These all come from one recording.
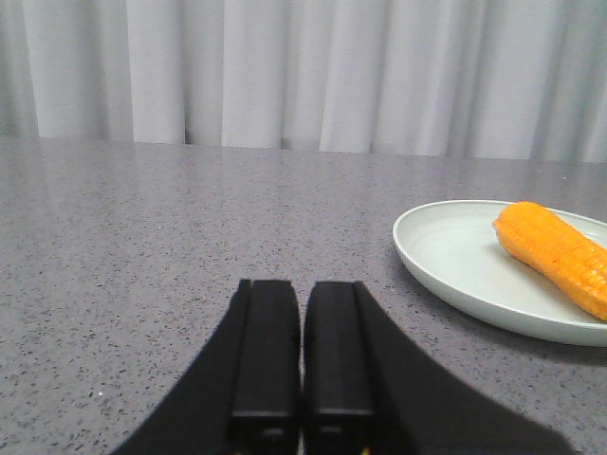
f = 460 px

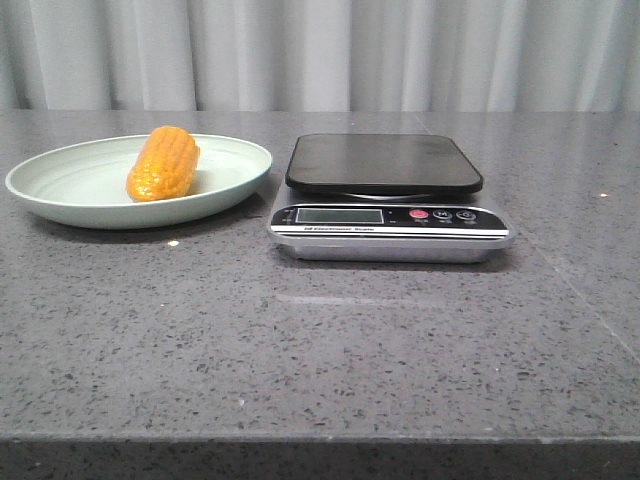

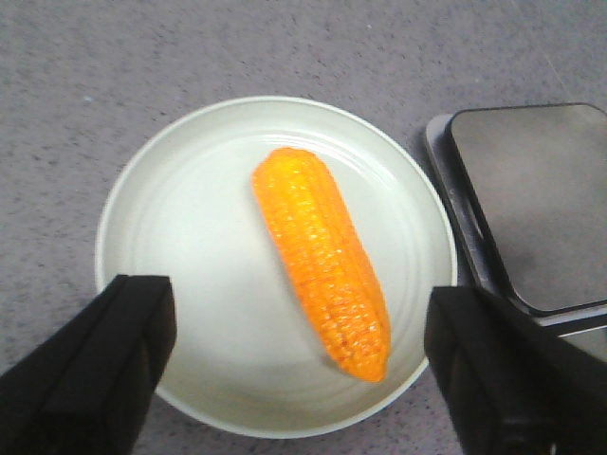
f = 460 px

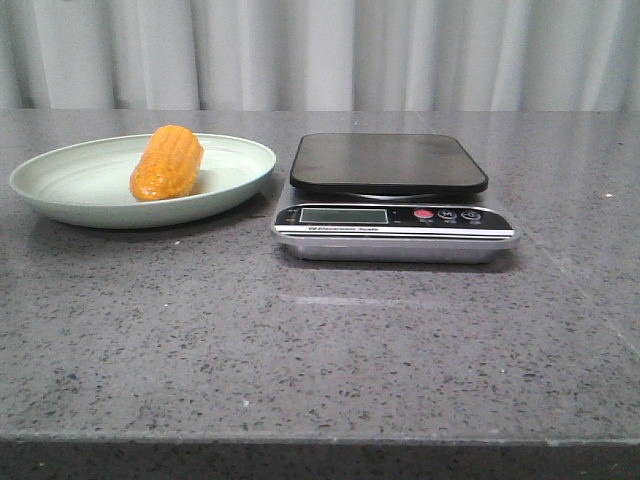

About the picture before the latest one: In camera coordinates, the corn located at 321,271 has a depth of 24 cm.
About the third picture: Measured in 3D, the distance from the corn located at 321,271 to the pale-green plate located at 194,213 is 9 cm.
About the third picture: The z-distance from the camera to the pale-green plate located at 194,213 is 28 cm.
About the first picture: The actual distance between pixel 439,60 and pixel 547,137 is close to 21 cm.
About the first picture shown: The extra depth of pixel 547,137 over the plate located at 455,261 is 34 cm.
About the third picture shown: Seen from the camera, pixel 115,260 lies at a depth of 24 cm.
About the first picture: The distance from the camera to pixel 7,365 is 24 cm.
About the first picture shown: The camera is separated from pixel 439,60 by 65 cm.
